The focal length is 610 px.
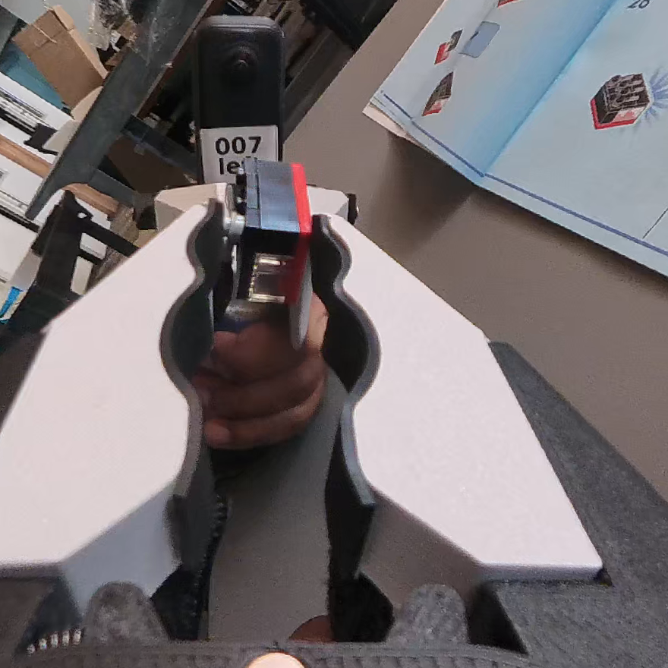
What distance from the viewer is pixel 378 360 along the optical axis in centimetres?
9.3

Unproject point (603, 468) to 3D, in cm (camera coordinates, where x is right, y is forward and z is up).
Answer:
(3.2, 8.1, -1.6)

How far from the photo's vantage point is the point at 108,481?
0.235ft

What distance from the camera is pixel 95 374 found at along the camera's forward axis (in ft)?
0.28

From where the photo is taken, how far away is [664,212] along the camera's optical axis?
20.8cm

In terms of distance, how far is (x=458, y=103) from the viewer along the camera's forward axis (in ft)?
0.93

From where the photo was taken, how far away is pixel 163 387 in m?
0.08

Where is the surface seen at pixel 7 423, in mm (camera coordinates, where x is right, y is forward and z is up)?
(-43, 77, -11)

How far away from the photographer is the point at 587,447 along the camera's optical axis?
0.08 metres

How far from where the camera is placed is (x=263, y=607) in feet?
0.93

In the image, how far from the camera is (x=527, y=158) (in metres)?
0.27
